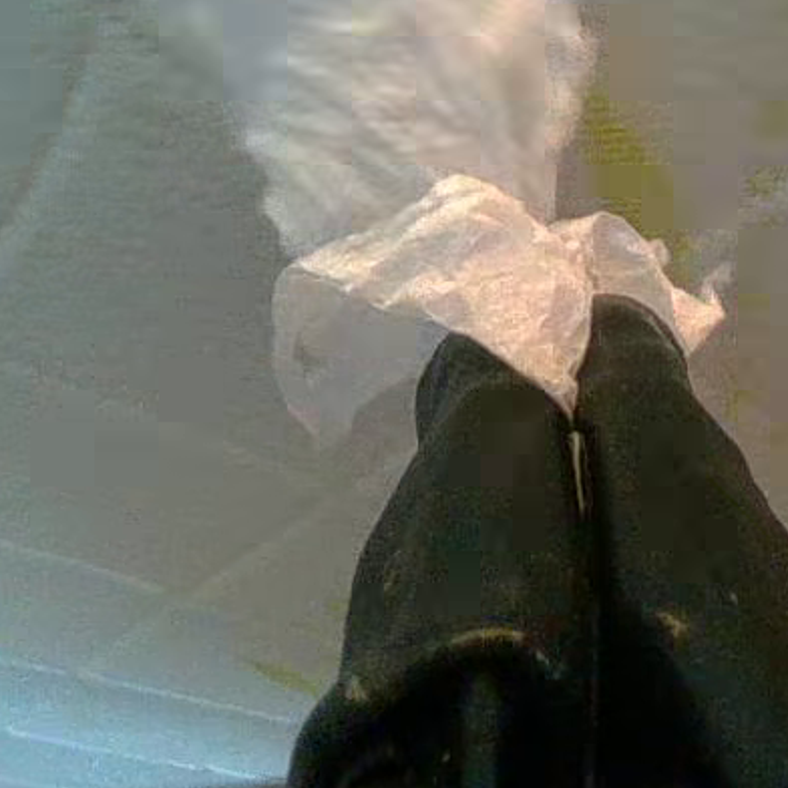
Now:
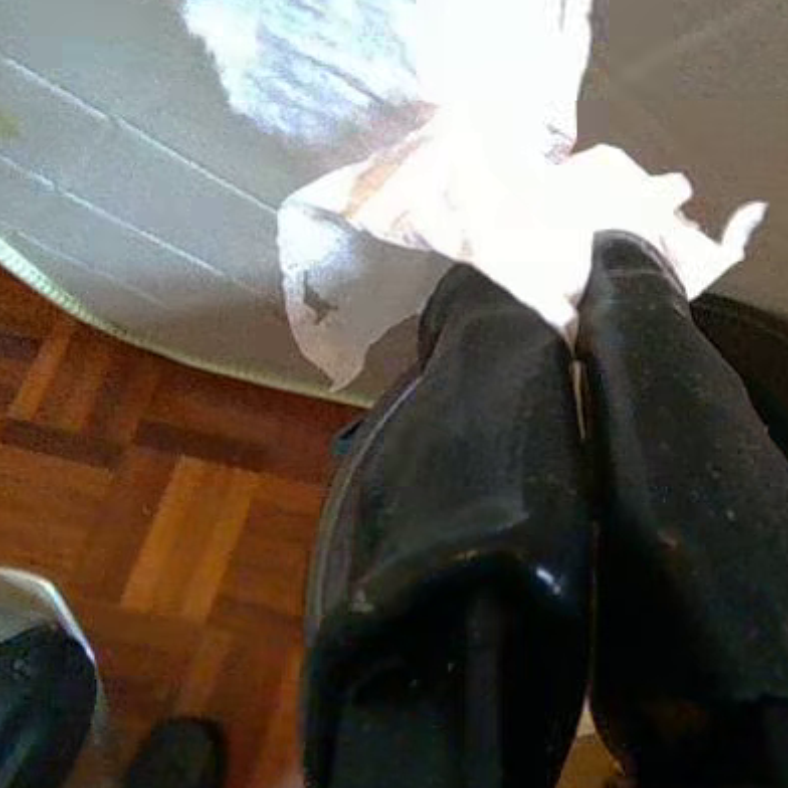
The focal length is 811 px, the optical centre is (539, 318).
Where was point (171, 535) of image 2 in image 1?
out of view
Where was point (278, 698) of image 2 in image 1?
out of view
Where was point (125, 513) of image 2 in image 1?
out of view
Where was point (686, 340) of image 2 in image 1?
on the gripper
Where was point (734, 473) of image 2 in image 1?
on the gripper
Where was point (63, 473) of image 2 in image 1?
out of view
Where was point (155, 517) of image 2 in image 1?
out of view
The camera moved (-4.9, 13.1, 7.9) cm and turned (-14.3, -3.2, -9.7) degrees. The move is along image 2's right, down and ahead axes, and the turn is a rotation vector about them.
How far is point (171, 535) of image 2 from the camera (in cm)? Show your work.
Same point in image 1: out of view, so can't triangulate
Depth by eye ≈ 69.7 cm
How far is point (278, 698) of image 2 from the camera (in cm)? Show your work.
Same point in image 1: out of view, so can't triangulate
Depth by eye ≈ 64.1 cm
